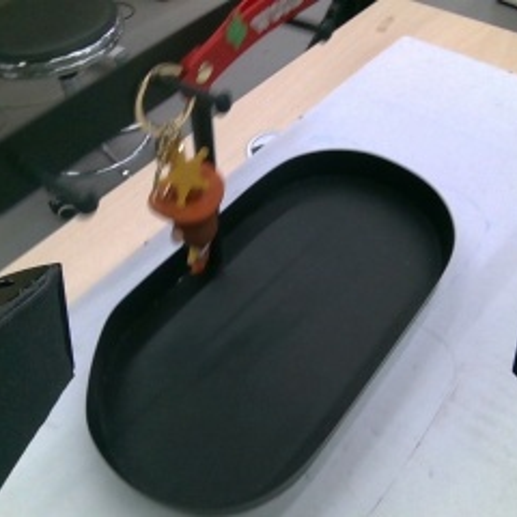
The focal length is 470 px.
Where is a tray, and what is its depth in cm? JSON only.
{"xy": [272, 365], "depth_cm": 30.7}
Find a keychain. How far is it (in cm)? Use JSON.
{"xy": [186, 194], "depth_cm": 24.0}
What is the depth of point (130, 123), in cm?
19.3
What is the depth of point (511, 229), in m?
0.38
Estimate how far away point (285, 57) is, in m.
1.72
